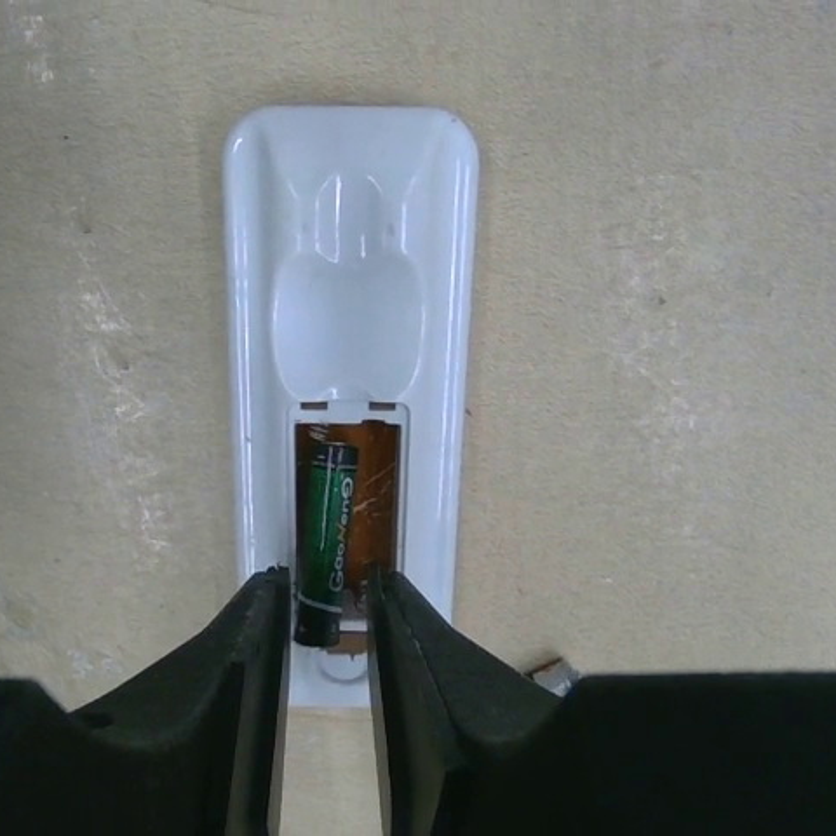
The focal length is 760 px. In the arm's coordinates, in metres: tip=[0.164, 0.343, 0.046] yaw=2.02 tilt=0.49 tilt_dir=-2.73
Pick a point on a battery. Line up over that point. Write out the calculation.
Battery: pixel (328, 479)
Spot straight below the gripper: (329, 537)
Error right in the picture ≈ -0.001 m
Error up in the picture ≈ 0.013 m
Picture right, in the arm's axes = (cos(yaw), sin(yaw)) = (cos(2.02), sin(2.02)) = (-0.434, 0.901)
Picture up, in the arm's axes = (-sin(yaw), cos(yaw)) = (-0.901, -0.434)
Move = error right × picture right + error up × picture up = -0.001 × (-0.434, 0.901) + 0.013 × (-0.901, -0.434) = (-0.011, -0.007) m
New position = tip + move = (0.164, 0.343) + (-0.011, -0.007) = (0.153, 0.336) m
Distance to move = √((-0.011)² + (-0.007)²) = 0.013 m
Lined up to begin with (within 0.02 m)? 0.013 < 0.02, so yes
